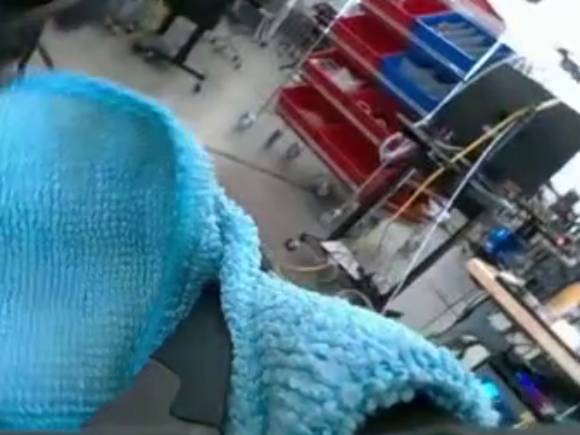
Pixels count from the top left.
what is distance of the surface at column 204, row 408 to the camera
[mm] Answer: Maybe 60 millimetres.
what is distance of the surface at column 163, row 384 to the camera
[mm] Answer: Maybe 64 millimetres.
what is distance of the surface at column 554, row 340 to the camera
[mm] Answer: Maybe 1795 millimetres.
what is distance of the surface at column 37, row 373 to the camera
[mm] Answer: Maybe 82 millimetres.
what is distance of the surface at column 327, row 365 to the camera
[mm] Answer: Maybe 73 millimetres.
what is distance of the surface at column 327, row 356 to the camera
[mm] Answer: Maybe 74 millimetres.
